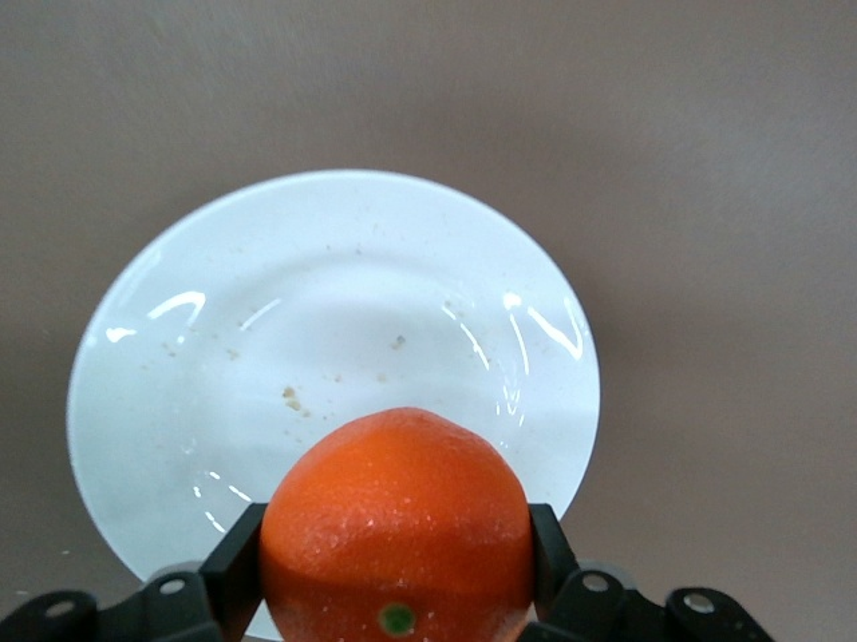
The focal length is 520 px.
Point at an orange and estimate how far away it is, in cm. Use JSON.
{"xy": [398, 528], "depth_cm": 11.3}
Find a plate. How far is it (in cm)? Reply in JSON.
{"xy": [336, 336], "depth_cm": 24.2}
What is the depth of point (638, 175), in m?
0.254
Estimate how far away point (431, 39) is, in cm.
21.8
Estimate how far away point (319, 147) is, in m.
0.221
